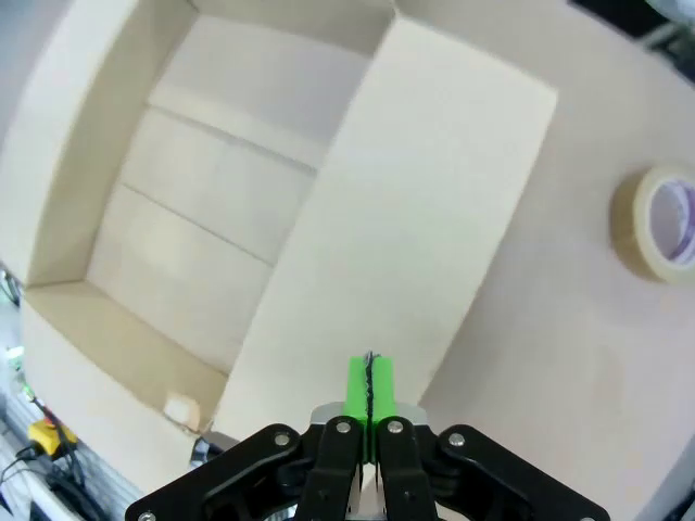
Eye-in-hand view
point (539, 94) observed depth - 23.1cm
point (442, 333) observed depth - 25.1cm
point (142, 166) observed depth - 37.9cm
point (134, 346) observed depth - 33.9cm
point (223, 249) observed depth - 36.8cm
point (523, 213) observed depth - 32.3cm
